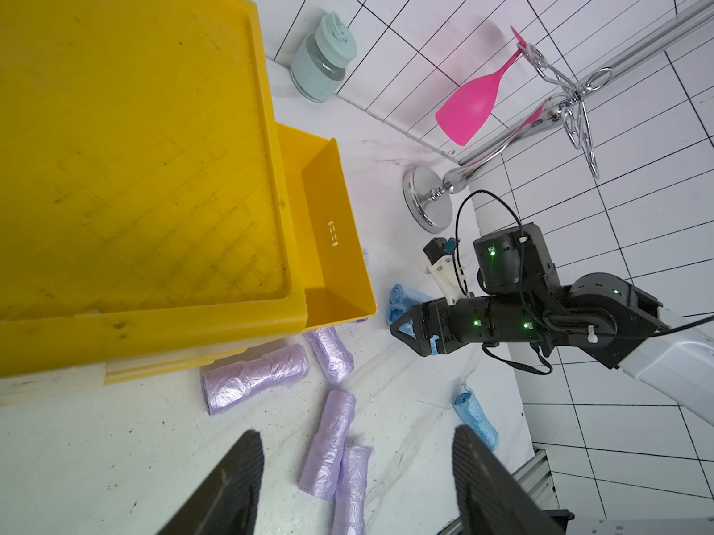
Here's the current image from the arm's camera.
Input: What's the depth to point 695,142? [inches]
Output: 22 inches
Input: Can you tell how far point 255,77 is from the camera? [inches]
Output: 6 inches
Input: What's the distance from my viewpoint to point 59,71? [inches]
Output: 4 inches
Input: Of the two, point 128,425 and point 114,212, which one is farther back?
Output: point 128,425
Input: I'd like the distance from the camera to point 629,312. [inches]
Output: 11 inches
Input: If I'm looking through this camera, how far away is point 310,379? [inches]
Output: 15 inches
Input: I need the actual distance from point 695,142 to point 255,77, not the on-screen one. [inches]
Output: 31 inches
